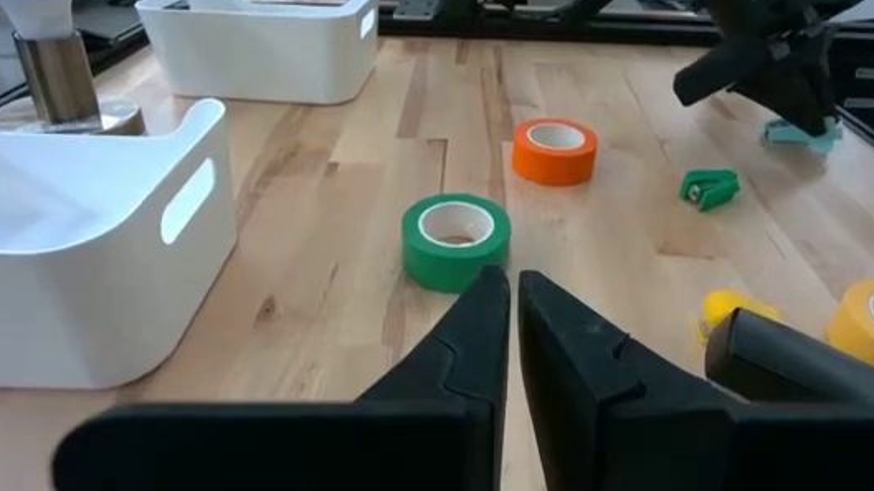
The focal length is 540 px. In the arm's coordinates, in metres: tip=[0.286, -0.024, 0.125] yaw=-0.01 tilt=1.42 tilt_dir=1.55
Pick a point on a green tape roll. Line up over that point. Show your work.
Green tape roll: at (453, 225)
Going straight down, the gripper lands: below the picture
Error right in the picture ≈ -0.012 m
Error up in the picture ≈ 0.186 m
Picture right, in the arm's axes = (cos(yaw), sin(yaw)) = (cos(-0.01), sin(-0.01)) = (1.000, -0.010)
Picture up, in the arm's axes = (-sin(yaw), cos(yaw)) = (0.010, 1.000)
Move = error right × picture right + error up × picture up = -0.012 × (1.000, -0.010) + 0.186 × (0.010, 1.000) = (-0.010, 0.186) m
Goal = tip + move = (0.286, -0.024) + (-0.010, 0.186) = (0.276, 0.162) m
Length of the move = √((-0.010)² + 0.186²) = 0.186 m
Lined up before the move (within 0.02 m)? 0.186 ≥ 0.02, so no
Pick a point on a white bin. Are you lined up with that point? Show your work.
White bin: at (23, 331)
Going straight down, the gripper lands: below the picture
Error right in the picture ≈ -0.175 m
Error up in the picture ≈ 0.066 m
Picture right, in the arm's axes = (cos(yaw), sin(yaw)) = (cos(-0.01), sin(-0.01)) = (1.000, -0.010)
Picture up, in the arm's axes = (-sin(yaw), cos(yaw)) = (0.010, 1.000)
Move = error right × picture right + error up × picture up = -0.175 × (1.000, -0.010) + 0.066 × (0.010, 1.000) = (-0.174, 0.068) m
Goal = tip + move = (0.286, -0.024) + (-0.174, 0.068) = (0.112, 0.044) m
Length of the move = √((-0.174)² + 0.068²) = 0.187 m
Lined up (within 0.02 m)? 0.187 ≥ 0.02, so no
